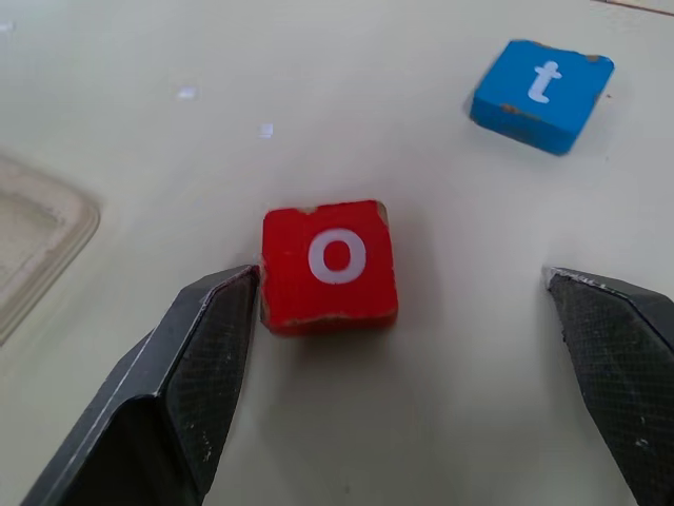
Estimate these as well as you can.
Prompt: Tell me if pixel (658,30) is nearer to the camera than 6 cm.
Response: No.

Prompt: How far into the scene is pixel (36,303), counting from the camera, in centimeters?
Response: 11.0 cm, roughly.

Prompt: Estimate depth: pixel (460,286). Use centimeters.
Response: That's 10.4 cm.

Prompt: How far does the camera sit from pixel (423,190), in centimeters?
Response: Pixel (423,190) sits about 11.7 cm away.

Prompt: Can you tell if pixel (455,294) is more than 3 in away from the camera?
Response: Yes.

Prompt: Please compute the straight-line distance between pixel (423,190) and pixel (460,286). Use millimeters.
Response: 30 mm or so.

